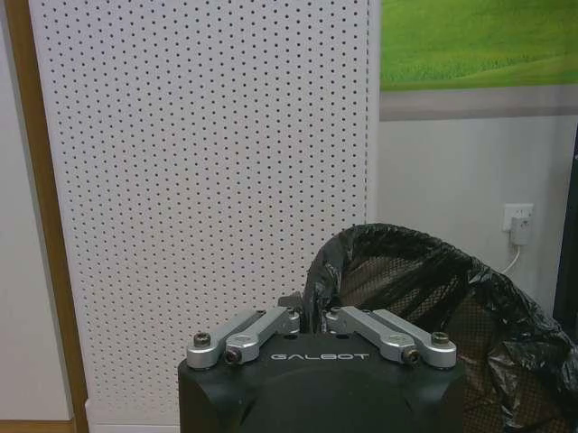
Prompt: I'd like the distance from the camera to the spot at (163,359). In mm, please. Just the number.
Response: 654

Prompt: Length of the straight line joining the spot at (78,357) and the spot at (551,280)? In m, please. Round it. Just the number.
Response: 1.33

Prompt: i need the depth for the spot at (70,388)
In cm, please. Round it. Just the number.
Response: 72

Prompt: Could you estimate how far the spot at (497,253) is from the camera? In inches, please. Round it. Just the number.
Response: 44

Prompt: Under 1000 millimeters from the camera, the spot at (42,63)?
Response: yes

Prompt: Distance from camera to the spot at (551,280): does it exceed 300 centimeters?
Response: no

